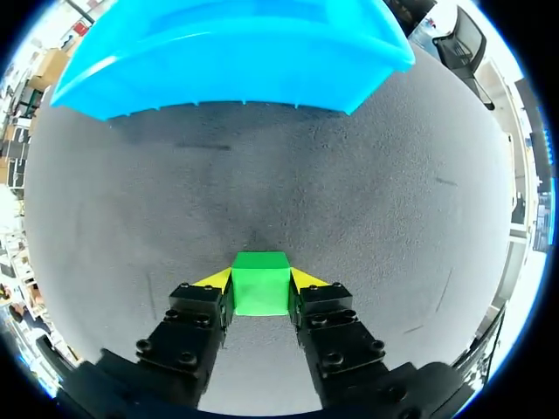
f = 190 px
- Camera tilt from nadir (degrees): 5
